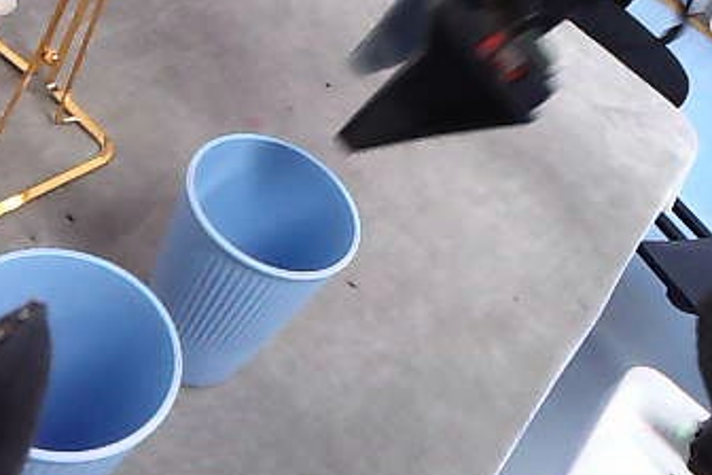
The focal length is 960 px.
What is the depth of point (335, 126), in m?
0.680
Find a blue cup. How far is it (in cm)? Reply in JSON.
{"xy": [263, 230], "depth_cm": 47.4}
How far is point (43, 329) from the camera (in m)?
0.130
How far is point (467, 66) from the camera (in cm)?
38.2
